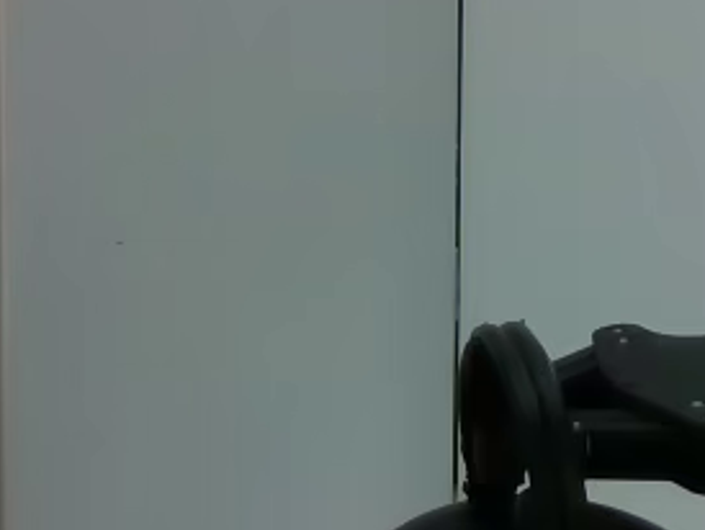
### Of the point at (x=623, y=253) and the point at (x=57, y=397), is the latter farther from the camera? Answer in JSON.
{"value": false}

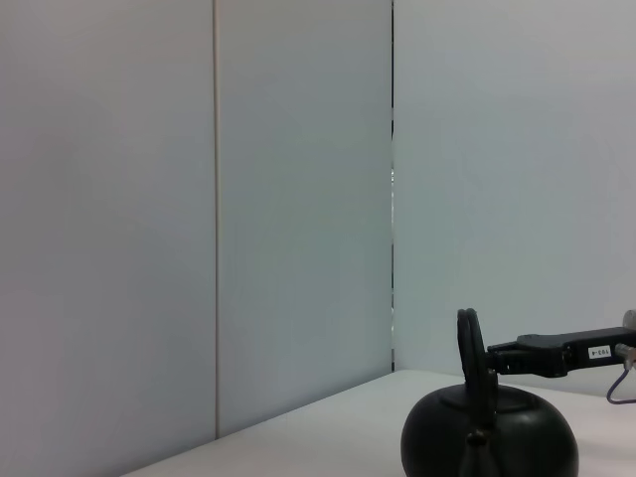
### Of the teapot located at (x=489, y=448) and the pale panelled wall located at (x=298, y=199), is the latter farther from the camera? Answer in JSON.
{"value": true}

